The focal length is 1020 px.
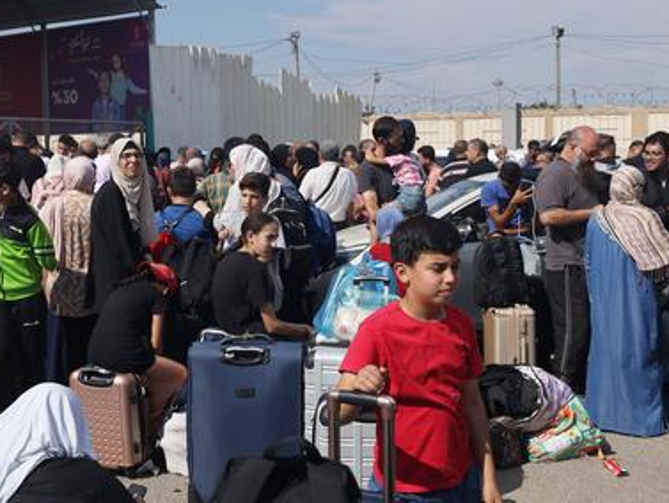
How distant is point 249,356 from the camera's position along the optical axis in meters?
5.29

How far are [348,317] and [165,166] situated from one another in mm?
7840

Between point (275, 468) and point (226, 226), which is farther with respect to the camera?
point (226, 226)

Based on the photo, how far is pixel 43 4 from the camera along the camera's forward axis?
23901mm

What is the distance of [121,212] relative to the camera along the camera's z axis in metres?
6.60

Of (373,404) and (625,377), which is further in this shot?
(625,377)

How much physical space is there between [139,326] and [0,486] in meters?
2.68

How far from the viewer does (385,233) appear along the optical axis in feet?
26.7

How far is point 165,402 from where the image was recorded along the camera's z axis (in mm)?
6305

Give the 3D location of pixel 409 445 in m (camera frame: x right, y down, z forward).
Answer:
(0.27, 0.69, 3.61)

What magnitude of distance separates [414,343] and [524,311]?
11.6 ft

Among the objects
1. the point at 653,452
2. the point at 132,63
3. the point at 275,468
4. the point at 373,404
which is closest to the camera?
the point at 275,468

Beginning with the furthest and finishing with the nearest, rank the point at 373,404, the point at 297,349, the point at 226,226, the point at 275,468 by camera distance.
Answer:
the point at 226,226 → the point at 297,349 → the point at 373,404 → the point at 275,468

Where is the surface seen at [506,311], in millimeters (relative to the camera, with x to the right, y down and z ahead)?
(1186, 416, 6982)

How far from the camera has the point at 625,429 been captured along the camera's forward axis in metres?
6.74

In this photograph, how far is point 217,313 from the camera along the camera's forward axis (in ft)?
20.4

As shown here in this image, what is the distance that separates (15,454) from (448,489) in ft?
4.97

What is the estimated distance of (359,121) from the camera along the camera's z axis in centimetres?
2937

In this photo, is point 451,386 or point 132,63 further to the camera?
point 132,63

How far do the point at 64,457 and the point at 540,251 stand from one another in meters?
5.38

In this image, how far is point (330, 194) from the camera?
9.77 metres

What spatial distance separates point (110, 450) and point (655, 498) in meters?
3.12

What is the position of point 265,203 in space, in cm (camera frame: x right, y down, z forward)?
(-51, -35, 751)
